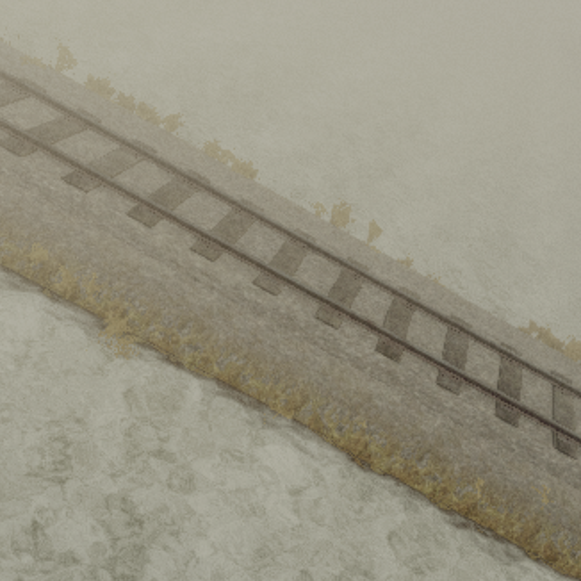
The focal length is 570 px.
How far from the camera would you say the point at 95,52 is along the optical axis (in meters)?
18.8

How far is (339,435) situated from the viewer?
10.5 metres

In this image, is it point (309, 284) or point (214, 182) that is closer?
point (309, 284)

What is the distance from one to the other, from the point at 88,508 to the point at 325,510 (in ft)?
11.9

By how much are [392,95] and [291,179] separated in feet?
38.5

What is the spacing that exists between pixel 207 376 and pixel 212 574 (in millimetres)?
3370

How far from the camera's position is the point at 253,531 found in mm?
9086

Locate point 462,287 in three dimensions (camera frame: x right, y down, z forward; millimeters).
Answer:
(5092, -87, 16083)

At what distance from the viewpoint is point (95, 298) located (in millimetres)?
10918

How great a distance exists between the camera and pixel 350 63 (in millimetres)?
27289

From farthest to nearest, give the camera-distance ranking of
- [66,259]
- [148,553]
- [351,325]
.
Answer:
[351,325], [66,259], [148,553]

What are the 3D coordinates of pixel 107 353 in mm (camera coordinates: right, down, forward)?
(-3096, 1103, 10657)

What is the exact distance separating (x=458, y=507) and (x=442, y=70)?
2905 centimetres

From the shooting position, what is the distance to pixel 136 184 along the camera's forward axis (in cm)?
1283

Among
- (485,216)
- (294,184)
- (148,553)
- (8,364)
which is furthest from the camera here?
(485,216)

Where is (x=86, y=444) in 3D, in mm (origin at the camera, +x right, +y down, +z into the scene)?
(-3023, 2355, 9356)

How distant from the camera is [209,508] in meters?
9.16

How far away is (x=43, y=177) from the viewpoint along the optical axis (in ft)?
39.4

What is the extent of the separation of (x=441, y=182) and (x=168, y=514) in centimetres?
1600

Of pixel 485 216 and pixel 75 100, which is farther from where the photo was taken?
pixel 485 216

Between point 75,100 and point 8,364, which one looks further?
point 75,100

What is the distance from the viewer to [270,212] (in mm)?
13825

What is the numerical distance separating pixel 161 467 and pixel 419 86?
25100 mm
